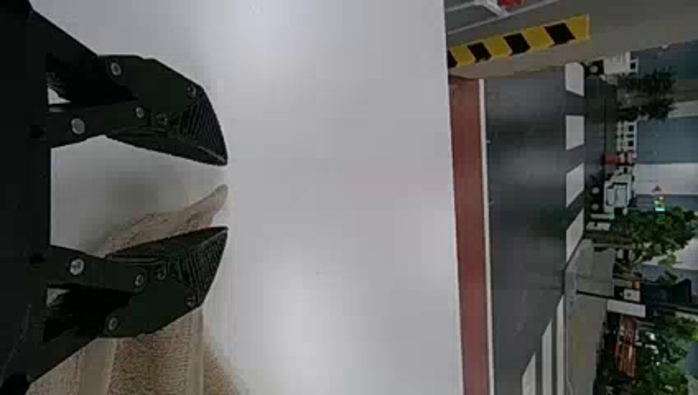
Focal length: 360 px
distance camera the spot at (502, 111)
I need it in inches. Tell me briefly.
Along the camera's viewing axis, the spot at (502, 111) is 124.9 inches out.
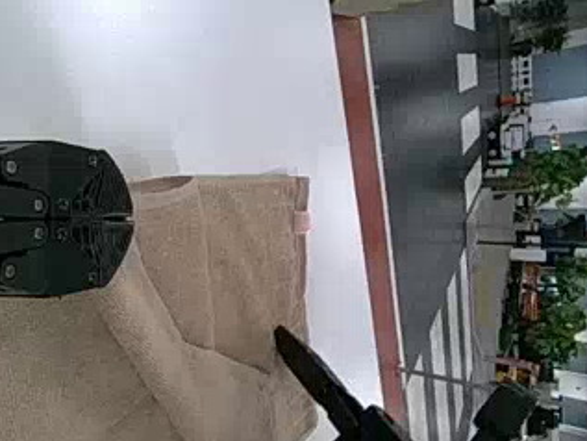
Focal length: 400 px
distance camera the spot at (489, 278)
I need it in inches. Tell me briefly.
Along the camera's viewing axis, the spot at (489, 278) is 320.1 inches out.
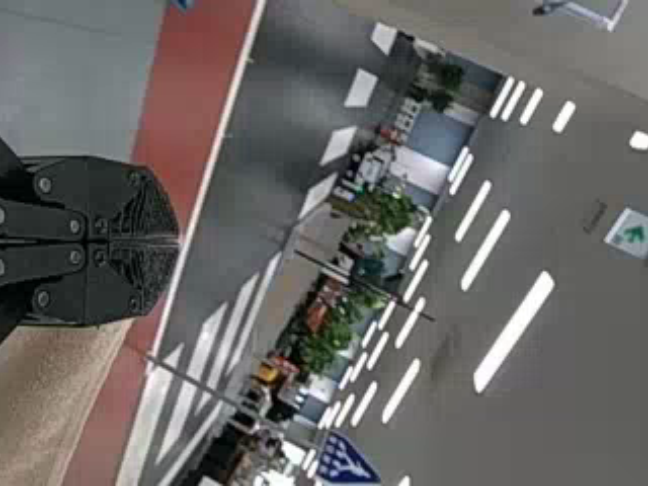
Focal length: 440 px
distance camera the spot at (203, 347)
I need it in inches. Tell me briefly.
Along the camera's viewing axis, the spot at (203, 347) is 192.7 inches out.
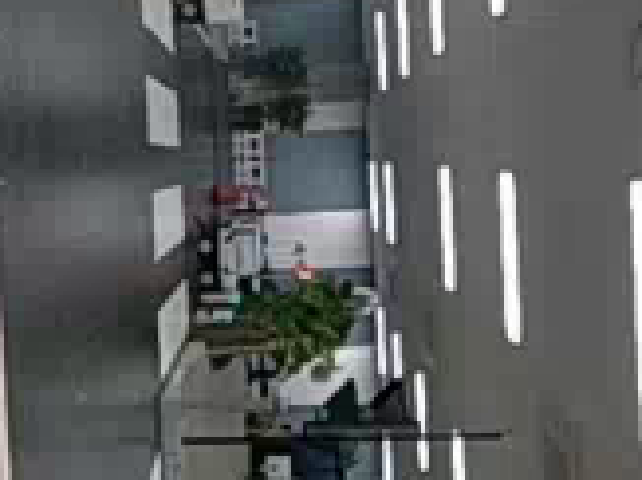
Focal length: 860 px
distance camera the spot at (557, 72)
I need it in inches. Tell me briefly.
Along the camera's viewing axis, the spot at (557, 72) is 205.7 inches out.
